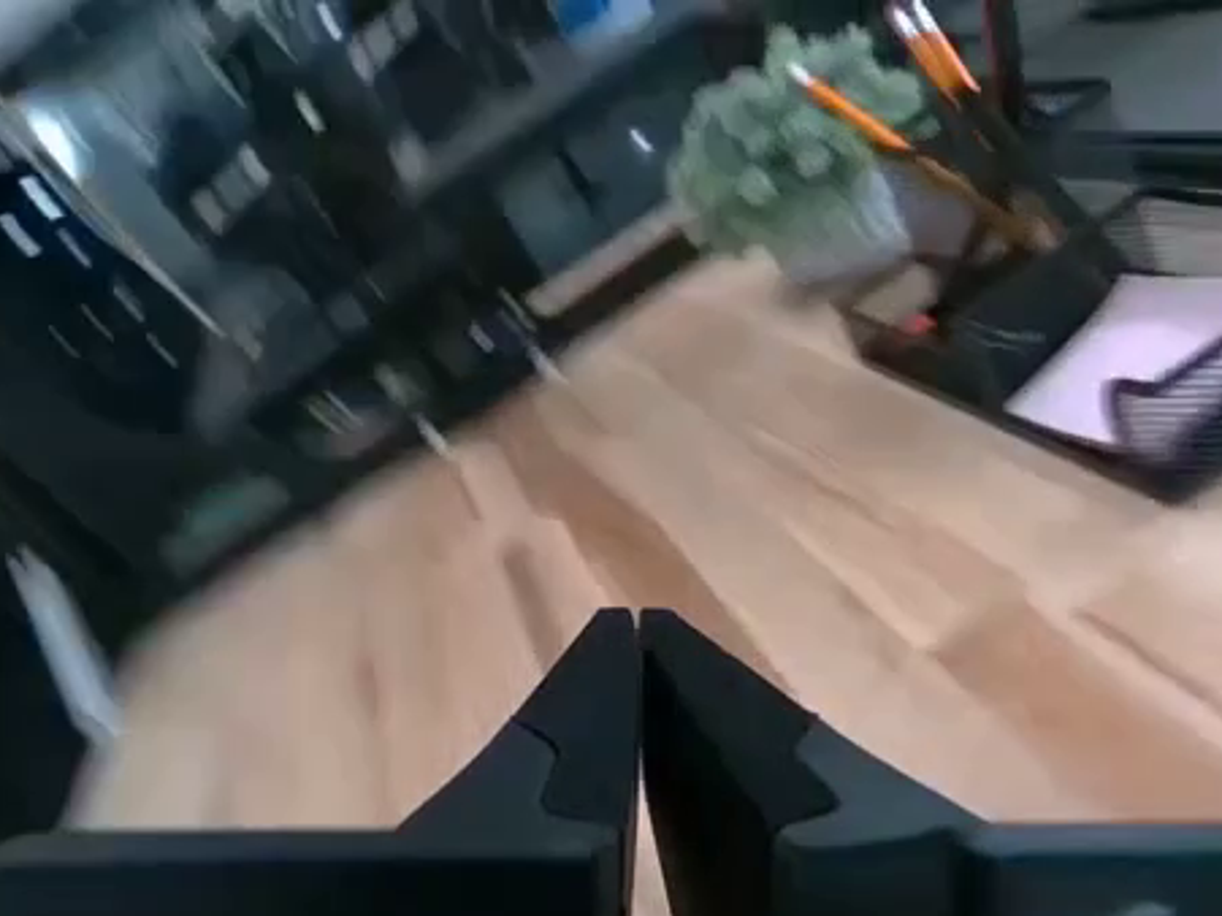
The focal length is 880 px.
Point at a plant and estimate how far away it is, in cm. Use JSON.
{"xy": [768, 166], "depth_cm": 49.8}
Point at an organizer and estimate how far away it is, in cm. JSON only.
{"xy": [1201, 415], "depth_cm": 29.2}
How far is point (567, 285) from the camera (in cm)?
79.7
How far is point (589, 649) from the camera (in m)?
0.09
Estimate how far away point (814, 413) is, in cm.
45.7
